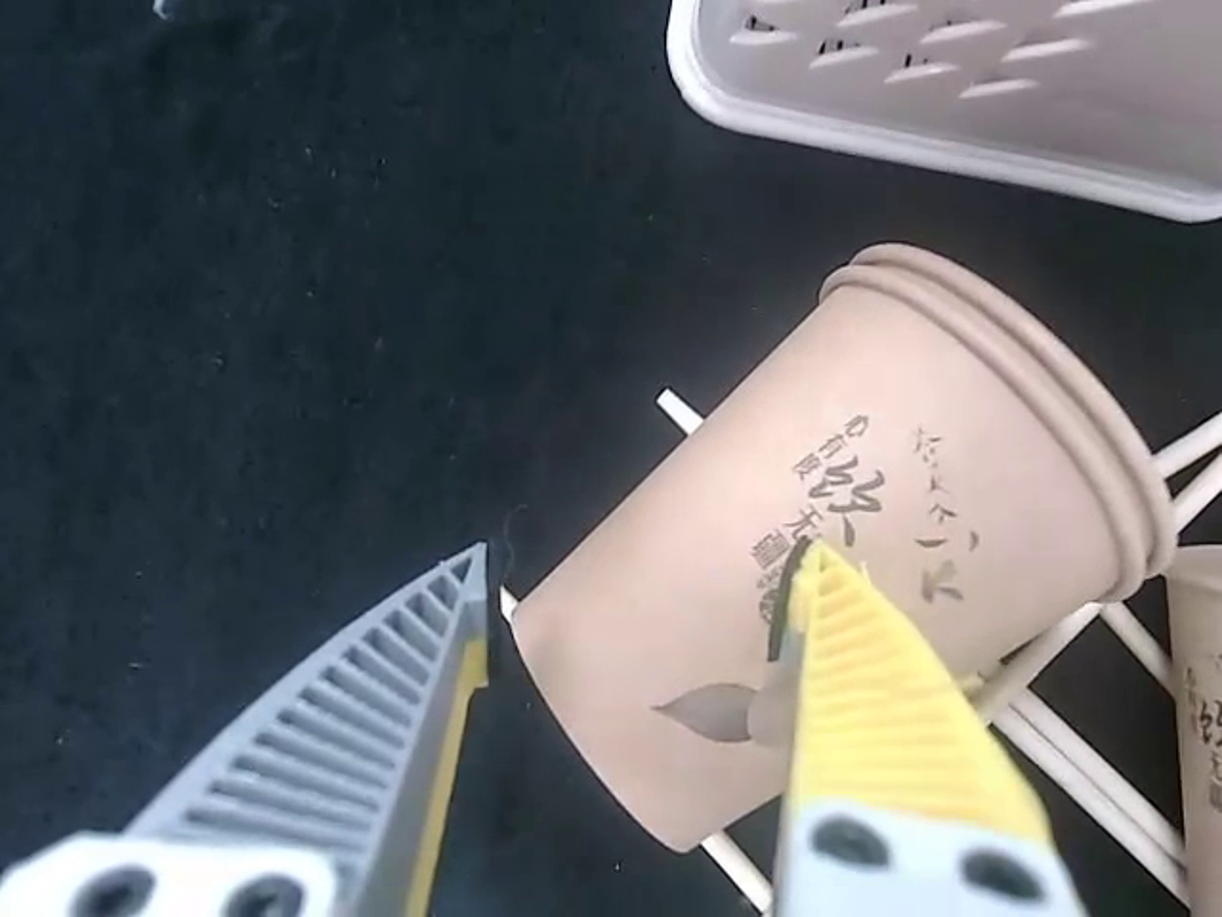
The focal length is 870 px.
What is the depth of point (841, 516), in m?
0.135
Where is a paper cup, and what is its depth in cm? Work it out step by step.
Location: (909, 430)
Endpoints: (540, 689), (1087, 372)
Apparent span = √((1087 - 540)² + (689 - 372)²) = 632 px
Actual span ≈ 9.9 cm
Distance = focal length × actual span / apparent span = 870 × 9.9 / 632 = 13.6 cm
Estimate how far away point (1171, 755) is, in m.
0.195
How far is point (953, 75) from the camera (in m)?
0.164
